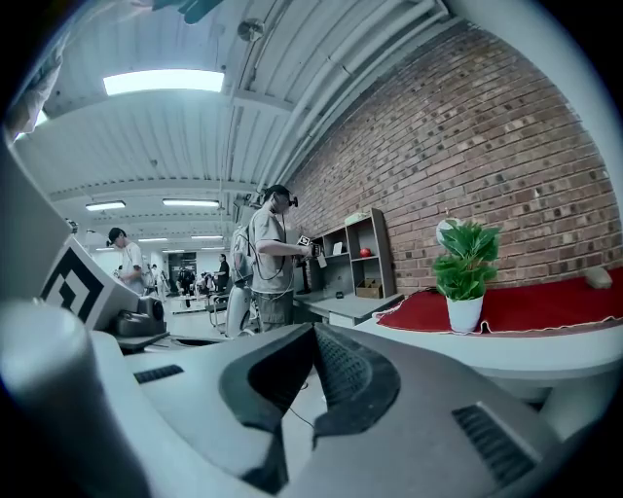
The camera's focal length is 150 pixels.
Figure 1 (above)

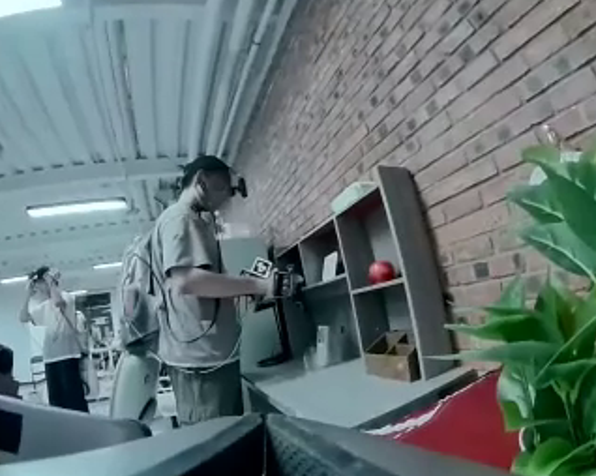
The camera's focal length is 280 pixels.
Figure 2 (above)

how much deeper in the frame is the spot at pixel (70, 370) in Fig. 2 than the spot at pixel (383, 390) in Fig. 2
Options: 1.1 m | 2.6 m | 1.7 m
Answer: 1.1 m
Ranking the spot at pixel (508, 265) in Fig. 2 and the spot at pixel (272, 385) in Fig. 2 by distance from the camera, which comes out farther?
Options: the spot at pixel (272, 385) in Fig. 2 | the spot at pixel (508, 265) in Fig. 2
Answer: the spot at pixel (272, 385) in Fig. 2
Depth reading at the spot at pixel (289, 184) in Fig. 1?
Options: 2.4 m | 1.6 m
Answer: 2.4 m
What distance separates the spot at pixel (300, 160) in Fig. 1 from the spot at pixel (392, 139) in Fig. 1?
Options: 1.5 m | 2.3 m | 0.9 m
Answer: 1.5 m
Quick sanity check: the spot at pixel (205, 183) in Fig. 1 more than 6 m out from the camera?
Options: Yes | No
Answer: No
